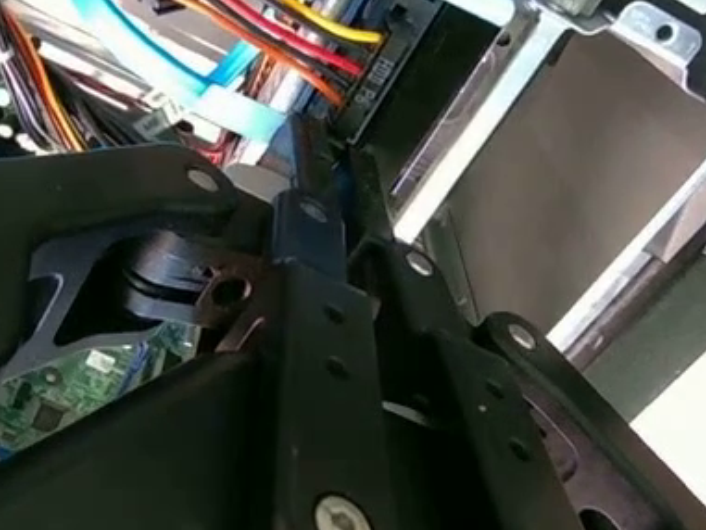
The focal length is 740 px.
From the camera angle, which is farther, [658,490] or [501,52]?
[501,52]

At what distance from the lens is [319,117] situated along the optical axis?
15.8 centimetres

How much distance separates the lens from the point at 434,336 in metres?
0.106

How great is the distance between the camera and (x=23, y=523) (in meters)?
0.059

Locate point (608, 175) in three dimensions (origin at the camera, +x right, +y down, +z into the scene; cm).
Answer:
(7.3, -2.6, 21.7)

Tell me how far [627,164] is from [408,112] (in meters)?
0.082

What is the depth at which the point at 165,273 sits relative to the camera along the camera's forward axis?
0.108 m

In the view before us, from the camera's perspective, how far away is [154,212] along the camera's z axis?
3.96 inches

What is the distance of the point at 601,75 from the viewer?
0.807 feet

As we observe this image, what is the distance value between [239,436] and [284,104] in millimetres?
100

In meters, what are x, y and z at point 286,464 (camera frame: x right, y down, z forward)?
(-0.006, 0.018, 0.069)

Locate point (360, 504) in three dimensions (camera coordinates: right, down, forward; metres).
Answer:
(0.001, 0.022, 0.069)

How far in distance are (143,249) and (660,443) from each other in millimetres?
392

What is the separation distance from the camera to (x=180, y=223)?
10.6 centimetres

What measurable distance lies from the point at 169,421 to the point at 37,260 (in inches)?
1.02

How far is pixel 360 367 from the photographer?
8.7 centimetres

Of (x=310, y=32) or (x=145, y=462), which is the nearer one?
(x=145, y=462)

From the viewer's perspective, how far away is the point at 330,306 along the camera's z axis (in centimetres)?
9.6

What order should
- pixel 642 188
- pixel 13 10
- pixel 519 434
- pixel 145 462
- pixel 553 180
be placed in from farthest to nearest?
pixel 13 10 → pixel 553 180 → pixel 642 188 → pixel 519 434 → pixel 145 462

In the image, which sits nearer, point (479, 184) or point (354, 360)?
point (354, 360)

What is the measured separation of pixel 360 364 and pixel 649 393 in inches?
4.26

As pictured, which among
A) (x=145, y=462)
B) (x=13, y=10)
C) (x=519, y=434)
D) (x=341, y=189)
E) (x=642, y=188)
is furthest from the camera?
(x=13, y=10)

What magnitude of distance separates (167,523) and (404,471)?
3.1 centimetres
